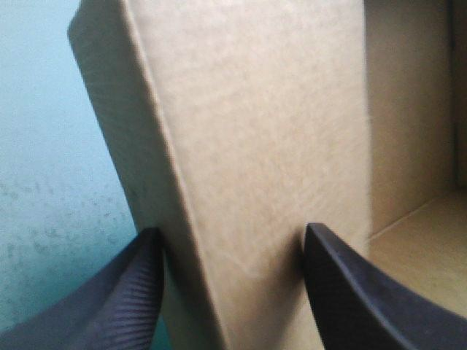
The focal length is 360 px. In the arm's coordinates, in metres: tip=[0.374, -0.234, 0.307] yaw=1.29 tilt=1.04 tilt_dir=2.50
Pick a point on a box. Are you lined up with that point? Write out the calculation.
Box: pixel (263, 146)
Going straight down, the gripper lands at: (235, 251)
Error right in the image ≈ -0.010 m (measured parallel to the ground, though from here the point appears right of the landing spot)
Error up in the image ≈ 0.020 m
Image right, in the arm's axes = (cos(yaw), sin(yaw)) = (cos(1.29), sin(1.29)) = (0.277, 0.961)
Image up, in the arm's axes = (-sin(yaw), cos(yaw)) = (-0.961, 0.277)
Move = error right × image right + error up × image up = -0.010 × (0.277, 0.961) + 0.020 × (-0.961, 0.277) = (-0.022, -0.004) m
New position = tip + move = (0.374, -0.234) + (-0.022, -0.004) = (0.352, -0.238) m
Length of the move = √((-0.022)² + (-0.004)²) = 0.022 m
Lined up (within 0.02 m)? 0.022 ≥ 0.02, so no
